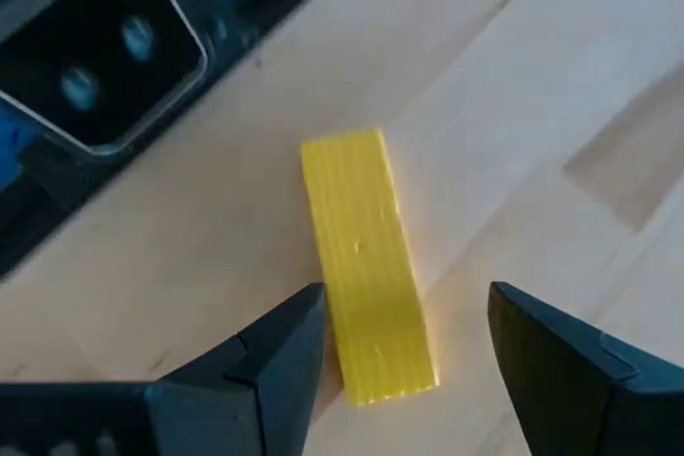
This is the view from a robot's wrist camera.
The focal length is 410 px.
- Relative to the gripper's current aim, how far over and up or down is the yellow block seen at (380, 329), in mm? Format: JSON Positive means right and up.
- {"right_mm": -9, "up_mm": -5}
